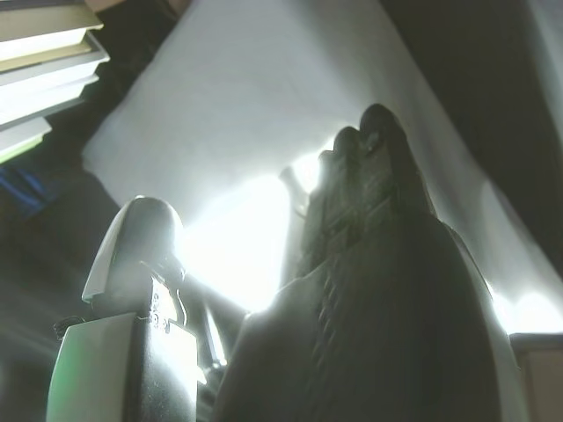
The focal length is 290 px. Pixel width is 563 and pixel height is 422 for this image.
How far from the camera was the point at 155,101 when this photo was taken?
354 millimetres

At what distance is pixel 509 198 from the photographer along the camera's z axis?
422mm

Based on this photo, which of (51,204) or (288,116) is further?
(51,204)

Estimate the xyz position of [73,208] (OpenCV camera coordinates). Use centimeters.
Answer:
(-42.3, -2.9, 53.4)

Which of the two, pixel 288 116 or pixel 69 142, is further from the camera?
pixel 69 142

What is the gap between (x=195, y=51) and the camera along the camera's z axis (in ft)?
0.991

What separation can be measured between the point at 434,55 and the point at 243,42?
218 millimetres

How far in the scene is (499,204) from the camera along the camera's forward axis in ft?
1.398

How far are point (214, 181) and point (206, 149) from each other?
46 millimetres

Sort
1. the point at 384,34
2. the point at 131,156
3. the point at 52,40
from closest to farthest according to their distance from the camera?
the point at 52,40
the point at 384,34
the point at 131,156

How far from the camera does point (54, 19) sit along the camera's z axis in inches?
7.45

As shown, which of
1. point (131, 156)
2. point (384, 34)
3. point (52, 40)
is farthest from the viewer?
point (131, 156)

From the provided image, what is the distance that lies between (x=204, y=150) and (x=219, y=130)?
4.1 cm

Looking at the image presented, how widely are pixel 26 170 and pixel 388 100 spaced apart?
561 mm

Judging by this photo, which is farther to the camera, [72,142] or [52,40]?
[72,142]

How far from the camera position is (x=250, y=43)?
0.280 meters

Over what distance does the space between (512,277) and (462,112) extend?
0.286 meters

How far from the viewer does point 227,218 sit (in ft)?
1.436

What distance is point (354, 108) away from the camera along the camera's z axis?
11.10 inches

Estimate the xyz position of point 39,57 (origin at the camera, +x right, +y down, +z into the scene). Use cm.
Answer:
(-18.2, -11.6, 19.5)

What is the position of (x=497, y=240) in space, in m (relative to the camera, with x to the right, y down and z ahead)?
(0.301, 0.025, 0.443)

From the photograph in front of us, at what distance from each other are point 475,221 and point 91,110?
0.559 m

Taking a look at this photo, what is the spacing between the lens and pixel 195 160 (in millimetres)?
389
